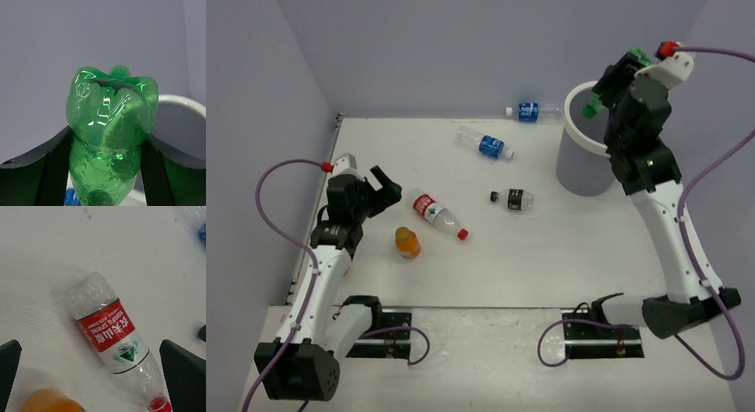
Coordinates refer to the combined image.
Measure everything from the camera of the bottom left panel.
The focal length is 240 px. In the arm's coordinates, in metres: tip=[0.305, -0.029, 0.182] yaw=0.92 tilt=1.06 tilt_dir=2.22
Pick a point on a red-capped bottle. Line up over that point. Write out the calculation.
Red-capped bottle: pixel (111, 330)
Going straight down, the gripper lands at: (32, 354)
Error right in the image ≈ 0.083 m
Error up in the image ≈ 0.029 m
Image right, in the arm's axes = (cos(yaw), sin(yaw)) = (cos(0.92), sin(0.92)) = (0.606, 0.796)
Image up, in the arm's axes = (-sin(yaw), cos(yaw)) = (-0.796, 0.606)
Move = error right × image right + error up × image up = 0.083 × (0.606, 0.796) + 0.029 × (-0.796, 0.606) = (0.027, 0.084) m
Goal = tip + move = (0.305, -0.029) + (0.027, 0.084) = (0.332, 0.055) m
Distance to move = √(0.027² + 0.084²) = 0.088 m
Lined up already (within 0.02 m)? 0.088 ≥ 0.02, so no
